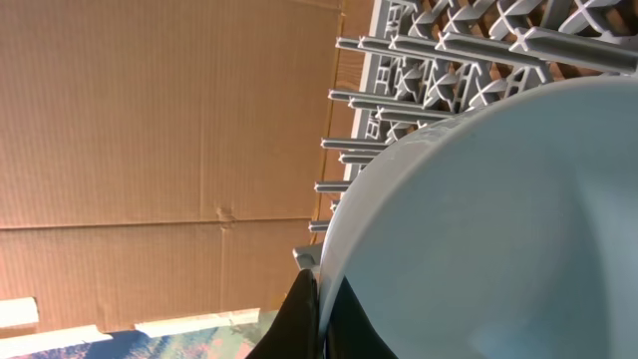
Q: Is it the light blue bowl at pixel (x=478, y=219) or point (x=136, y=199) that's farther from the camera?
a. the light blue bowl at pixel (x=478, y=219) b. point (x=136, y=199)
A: b
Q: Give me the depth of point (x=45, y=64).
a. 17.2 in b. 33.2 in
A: a
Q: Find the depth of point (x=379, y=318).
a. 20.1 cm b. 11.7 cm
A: b
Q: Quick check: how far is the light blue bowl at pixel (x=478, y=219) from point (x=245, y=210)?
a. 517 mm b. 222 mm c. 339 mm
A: a
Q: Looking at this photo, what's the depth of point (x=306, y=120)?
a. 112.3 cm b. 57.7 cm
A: b
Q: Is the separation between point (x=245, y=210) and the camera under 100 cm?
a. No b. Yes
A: b
